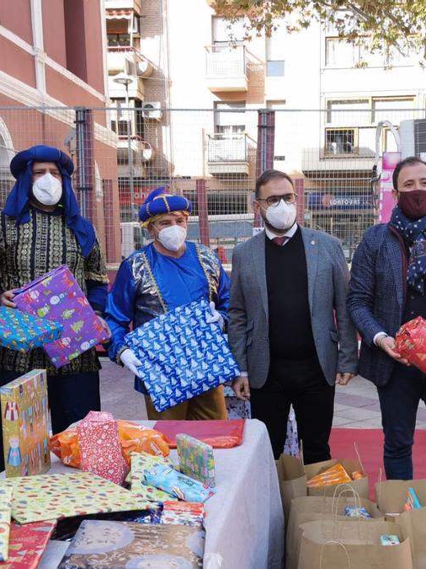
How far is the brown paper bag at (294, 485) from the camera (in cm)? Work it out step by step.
Endpoints: (276, 460), (286, 524)
Real span: about 28.4 cm
Span in pixels = sqrt((286 - 276)^2 + (524 - 460)^2) = 65 px
Focal length: about 610 px
Depth = focal length * real span / span in pixels = 610 * 28.4 / 65 = 266.5 cm
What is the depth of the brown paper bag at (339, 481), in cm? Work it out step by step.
Endpoints: (305, 476), (367, 478)
Real span: about 27.3 cm
Span in pixels = sqrt((367 - 305)^2 + (478 - 476)^2) = 62 px
Depth = focal length * real span / span in pixels = 610 * 27.3 / 62 = 268.6 cm
